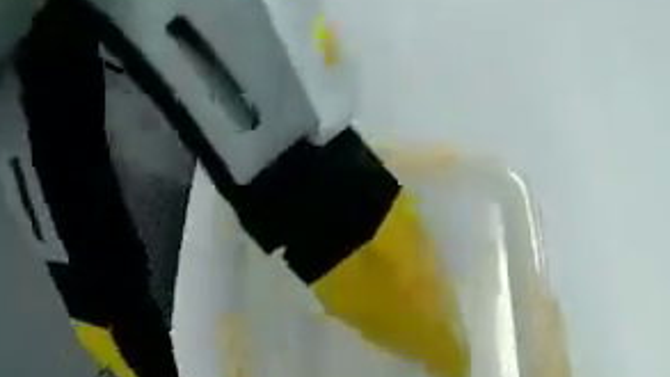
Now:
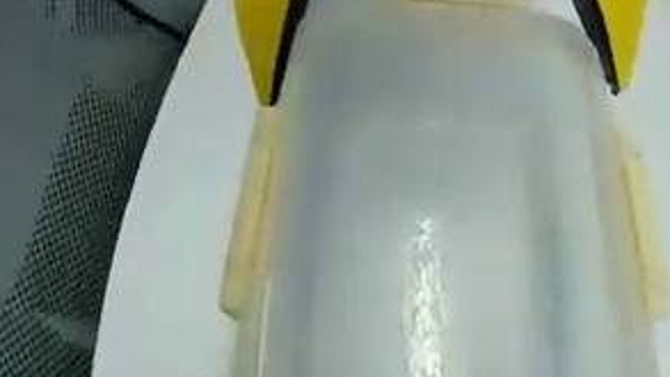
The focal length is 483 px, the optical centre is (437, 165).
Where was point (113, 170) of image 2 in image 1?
[178, 205]
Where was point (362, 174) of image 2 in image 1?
hidden
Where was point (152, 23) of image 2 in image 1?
hidden
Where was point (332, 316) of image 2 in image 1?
hidden
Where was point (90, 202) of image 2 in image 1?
[164, 231]
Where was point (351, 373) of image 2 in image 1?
hidden
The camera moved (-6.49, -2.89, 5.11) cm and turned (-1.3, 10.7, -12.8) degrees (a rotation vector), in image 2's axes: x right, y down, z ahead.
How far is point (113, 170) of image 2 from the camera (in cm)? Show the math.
In image 1: (178, 205)
Lens distortion: too large to triangulate
Estimated depth: about 22.0 cm
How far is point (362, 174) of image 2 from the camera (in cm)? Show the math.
In image 1: hidden, so can't triangulate
Estimated depth: about 17.9 cm
